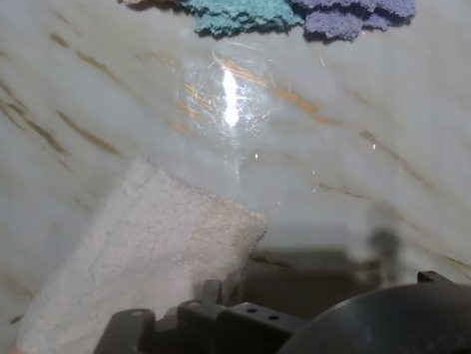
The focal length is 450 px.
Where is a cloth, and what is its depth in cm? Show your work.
Pixel: (230, 14)
Edge pixels: (195, 15), (299, 15)
Size in pixels = 299 - 195 = 104 px
True size ≈ 9.6 cm
Distance = focal length · true size / size in pixels = 450 · 9.6 / 104 = 41.5 cm
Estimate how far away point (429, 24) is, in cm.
42.3
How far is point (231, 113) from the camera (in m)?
0.426
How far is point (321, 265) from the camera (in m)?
0.429
